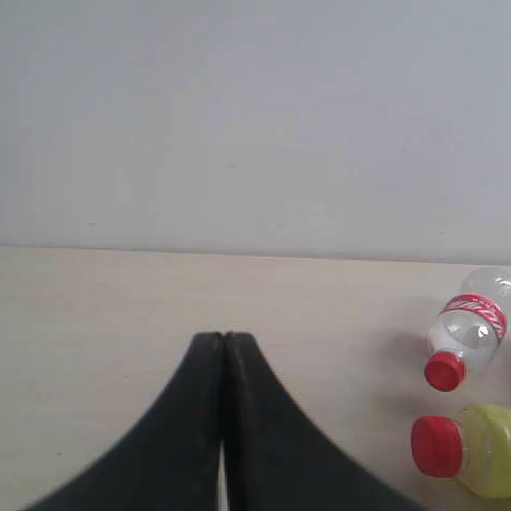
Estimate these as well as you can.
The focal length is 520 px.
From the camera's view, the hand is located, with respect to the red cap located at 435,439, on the left.
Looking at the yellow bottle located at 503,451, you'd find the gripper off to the left in this shot.
